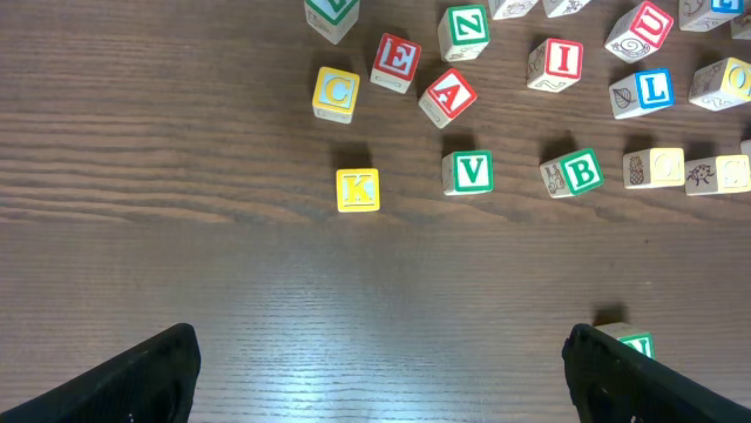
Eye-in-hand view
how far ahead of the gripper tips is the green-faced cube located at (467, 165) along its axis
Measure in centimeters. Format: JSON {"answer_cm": 19.9}
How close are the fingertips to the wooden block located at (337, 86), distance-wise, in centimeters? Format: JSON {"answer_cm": 22.0}
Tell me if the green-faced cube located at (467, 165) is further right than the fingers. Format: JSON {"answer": true}
